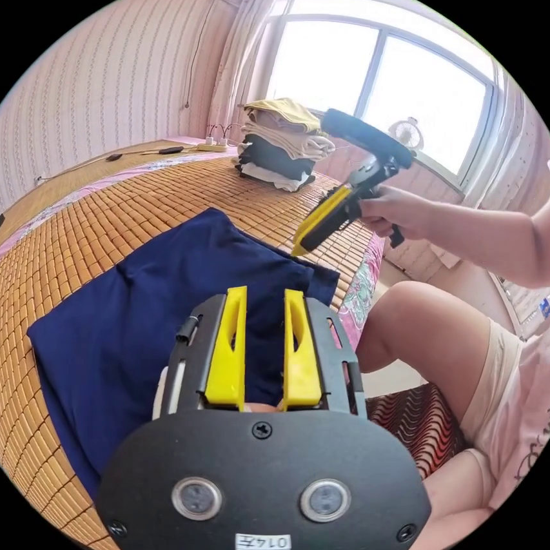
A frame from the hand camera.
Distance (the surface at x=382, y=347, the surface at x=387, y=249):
175.1 cm
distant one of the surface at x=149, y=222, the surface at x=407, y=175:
the surface at x=407, y=175
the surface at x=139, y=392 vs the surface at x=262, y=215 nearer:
the surface at x=139, y=392
